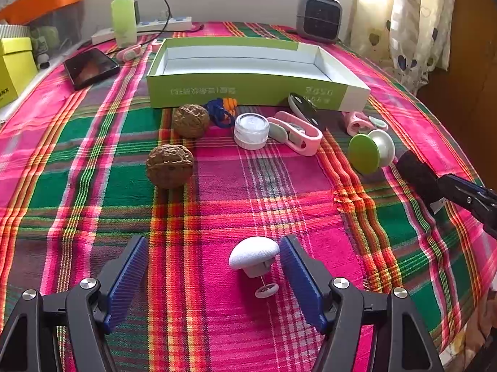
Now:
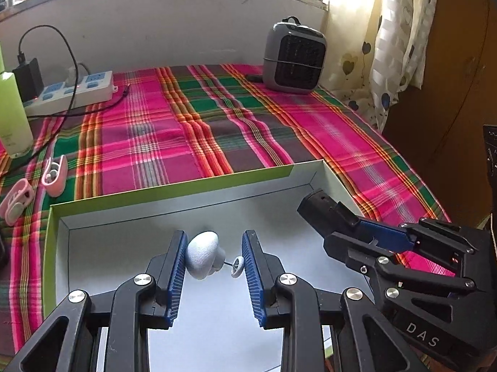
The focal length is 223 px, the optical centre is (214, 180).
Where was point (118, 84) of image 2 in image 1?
[195, 24]
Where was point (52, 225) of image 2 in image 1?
[165, 45]
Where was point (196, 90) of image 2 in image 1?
[249, 31]
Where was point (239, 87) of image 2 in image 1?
[279, 33]
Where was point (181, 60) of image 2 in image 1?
[239, 19]
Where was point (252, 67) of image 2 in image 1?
[292, 27]
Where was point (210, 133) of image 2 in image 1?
hidden
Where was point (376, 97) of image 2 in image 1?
[395, 60]
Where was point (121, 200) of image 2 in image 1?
[205, 41]
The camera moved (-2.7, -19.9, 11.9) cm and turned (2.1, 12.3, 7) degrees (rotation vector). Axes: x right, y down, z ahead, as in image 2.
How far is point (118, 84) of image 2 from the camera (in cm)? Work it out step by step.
In image 1: (195, 24)
Lens distortion: too large to triangulate
Depth by eye ≈ 35.0 cm
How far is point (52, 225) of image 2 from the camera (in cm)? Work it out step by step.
In image 1: (165, 45)
Lens distortion: too large to triangulate
Depth by eye ≈ 12.9 cm
